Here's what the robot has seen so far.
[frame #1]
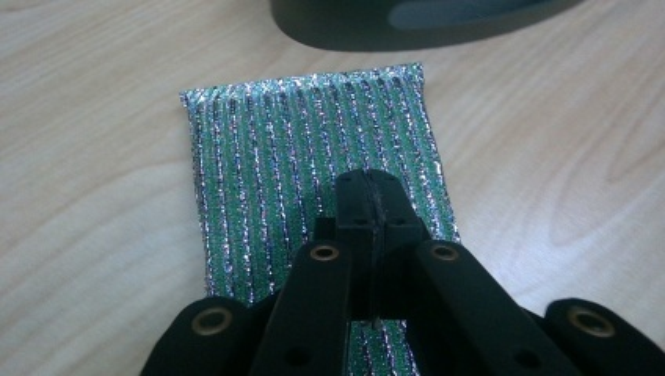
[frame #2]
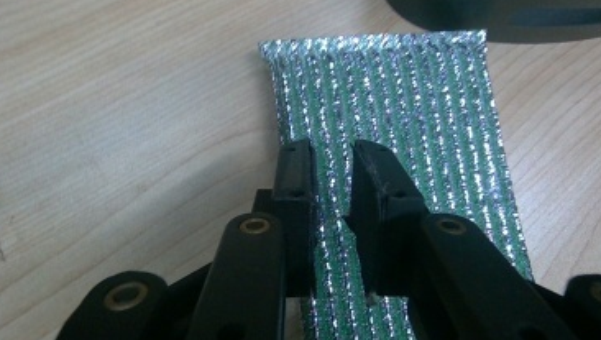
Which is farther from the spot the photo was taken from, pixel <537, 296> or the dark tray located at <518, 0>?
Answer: dark tray located at <518, 0>
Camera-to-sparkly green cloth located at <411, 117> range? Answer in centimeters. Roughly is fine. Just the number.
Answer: 13
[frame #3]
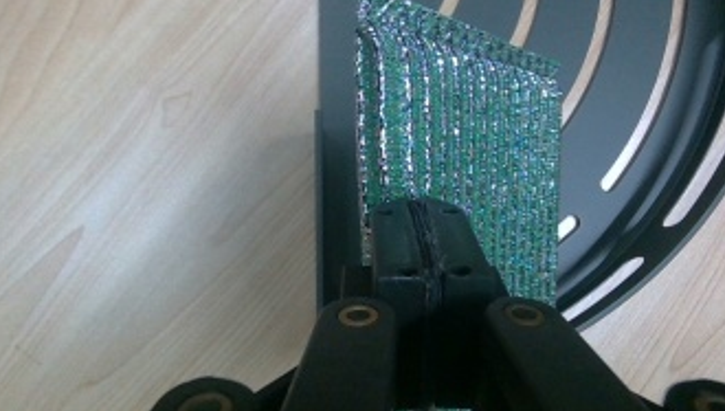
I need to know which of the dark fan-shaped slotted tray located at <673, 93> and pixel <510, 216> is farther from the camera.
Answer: dark fan-shaped slotted tray located at <673, 93>
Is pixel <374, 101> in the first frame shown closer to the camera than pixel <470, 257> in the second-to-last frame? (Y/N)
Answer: N
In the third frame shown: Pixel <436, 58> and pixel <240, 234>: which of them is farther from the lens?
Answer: pixel <240, 234>
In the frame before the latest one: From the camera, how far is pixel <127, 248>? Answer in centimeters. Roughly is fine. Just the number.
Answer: 13
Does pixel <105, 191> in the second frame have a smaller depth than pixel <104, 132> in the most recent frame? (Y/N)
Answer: Y
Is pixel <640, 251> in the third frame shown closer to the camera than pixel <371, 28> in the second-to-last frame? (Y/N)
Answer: N
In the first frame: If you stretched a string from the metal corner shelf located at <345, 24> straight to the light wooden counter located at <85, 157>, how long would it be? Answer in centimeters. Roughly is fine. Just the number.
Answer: 11
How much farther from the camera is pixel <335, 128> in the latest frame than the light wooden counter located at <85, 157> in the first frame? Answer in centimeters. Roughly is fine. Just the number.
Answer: 11
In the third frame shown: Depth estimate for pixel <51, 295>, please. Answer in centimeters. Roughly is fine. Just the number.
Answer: 23
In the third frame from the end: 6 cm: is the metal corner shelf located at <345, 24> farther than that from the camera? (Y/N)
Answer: Y
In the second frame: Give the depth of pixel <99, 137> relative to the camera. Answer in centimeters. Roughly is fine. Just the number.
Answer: 14
